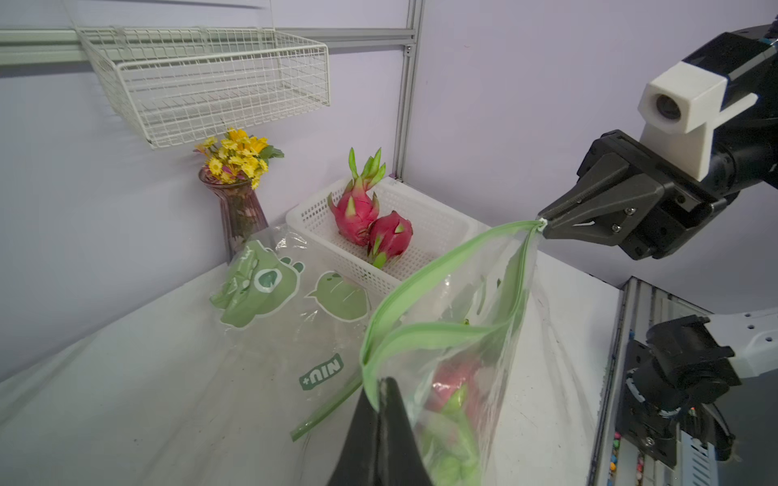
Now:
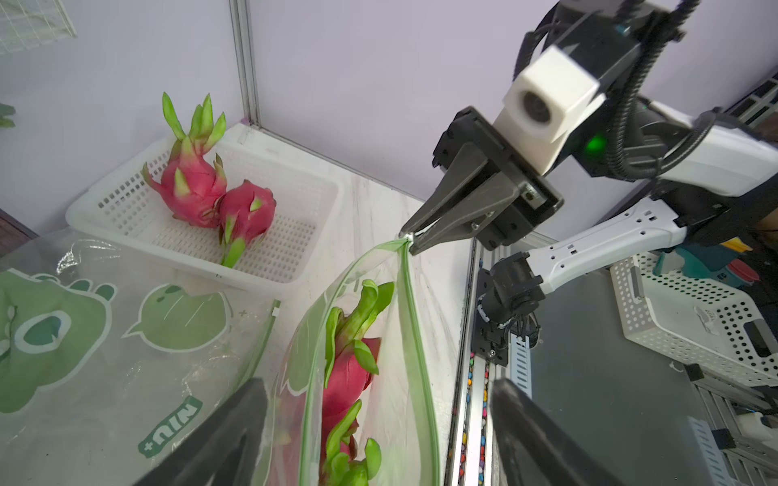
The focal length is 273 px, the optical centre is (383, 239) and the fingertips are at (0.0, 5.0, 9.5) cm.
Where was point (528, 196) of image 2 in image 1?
[679, 199]
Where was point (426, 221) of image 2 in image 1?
[562, 211]
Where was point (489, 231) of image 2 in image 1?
[634, 238]
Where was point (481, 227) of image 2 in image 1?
[624, 231]
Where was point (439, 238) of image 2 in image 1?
[573, 226]
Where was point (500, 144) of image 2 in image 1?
[646, 155]
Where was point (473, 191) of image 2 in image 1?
[611, 188]
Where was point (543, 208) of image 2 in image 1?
[699, 208]
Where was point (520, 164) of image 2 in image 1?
[671, 172]
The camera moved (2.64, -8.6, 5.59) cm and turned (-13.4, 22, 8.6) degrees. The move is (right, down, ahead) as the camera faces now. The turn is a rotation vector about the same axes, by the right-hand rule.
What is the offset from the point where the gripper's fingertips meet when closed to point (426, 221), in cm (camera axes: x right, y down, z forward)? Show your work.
In image 1: (562, 211)
Lens distortion: small
With the camera's turn undone = (562, 211) rotated by (13.4, -22, -8.6) degrees = (433, 136)
Parallax in y = 136 - 221 = -85 px
Pixels from centre = 136 - 239 = -103 px
Depth = (focal length × move down - pixels from centre × move ahead) / parallax = (273 × (-8.6) - (-103) × 5.59) / (-85) = (-2347.8 - (-575.77)) / (-85) = -1772.03 / (-85) = 20.8 cm
Right of the camera = (x - centre x) × depth / focal length = (426 - 383) × 20.8 / 273 = 3.3 cm
Down from the camera = (y - centre y) × depth / focal length = (221 - 239) × 20.8 / 273 = -1.4 cm
Offset = (right, down, depth) - fingertips = (3.3, -1.4, 20.8) - (0.0, 5.0, 9.5) = (3.3, -6.4, 11.3) cm
Between the fingers? no
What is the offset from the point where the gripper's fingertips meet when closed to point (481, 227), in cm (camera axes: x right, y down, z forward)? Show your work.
In image 1: (624, 231)
Lens distortion: small
With the camera's turn undone = (624, 231) rotated by (13.4, -22, -8.6) degrees = (478, 150)
Parallax in y = 150 - 227 = -77 px
Pixels from centre = 150 - 239 = -89 px
Depth = (focal length × move down - pixels from centre × move ahead) / parallax = (273 × (-8.6) - (-89) × 5.59) / (-77) = (-2347.8 - (-497.51)) / (-77) = -1850.29 / (-77) = 24.0 cm
Right of the camera = (x - centre x) × depth / focal length = (481 - 383) × 24.0 / 273 = 8.6 cm
Down from the camera = (y - centre y) × depth / focal length = (227 - 239) × 24.0 / 273 = -1.1 cm
Offset = (right, down, depth) - fingertips = (8.6, -1.1, 24.0) - (0.0, 5.0, 9.5) = (8.6, -6.1, 14.5) cm
Between the fingers? no
